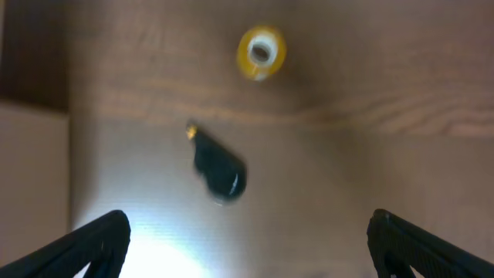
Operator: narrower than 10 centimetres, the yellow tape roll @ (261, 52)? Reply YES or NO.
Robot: YES
